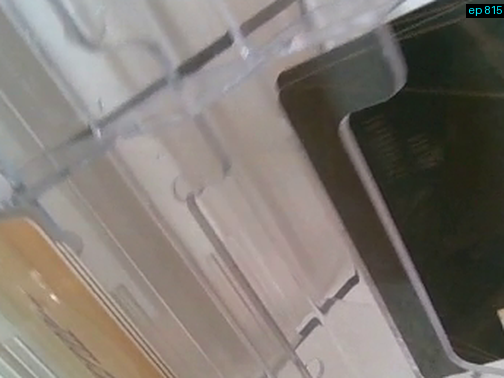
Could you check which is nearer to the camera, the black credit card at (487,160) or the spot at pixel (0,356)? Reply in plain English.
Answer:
Of the black credit card at (487,160) and the spot at pixel (0,356), the camera is closer to the black credit card at (487,160).
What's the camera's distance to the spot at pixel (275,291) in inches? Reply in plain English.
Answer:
The z-distance from the camera to the spot at pixel (275,291) is 7.8 in.
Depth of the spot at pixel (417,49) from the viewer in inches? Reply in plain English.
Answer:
The distance from the camera to the spot at pixel (417,49) comes out to 3.9 in.
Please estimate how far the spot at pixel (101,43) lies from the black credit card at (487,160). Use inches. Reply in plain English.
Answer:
The spot at pixel (101,43) and the black credit card at (487,160) sit about 4.2 in from each other.
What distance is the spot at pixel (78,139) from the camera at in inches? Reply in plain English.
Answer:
Relative to the camera, the spot at pixel (78,139) sits at a depth of 6.3 in.
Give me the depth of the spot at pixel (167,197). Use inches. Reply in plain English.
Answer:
From the look of it, the spot at pixel (167,197) is 6.9 in from the camera.
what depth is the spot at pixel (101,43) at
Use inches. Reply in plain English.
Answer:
Measured from the camera, the spot at pixel (101,43) is 6.5 in away.
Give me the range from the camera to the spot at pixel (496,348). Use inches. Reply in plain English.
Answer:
Along the camera's viewing axis, the spot at pixel (496,348) is 5.1 in out.
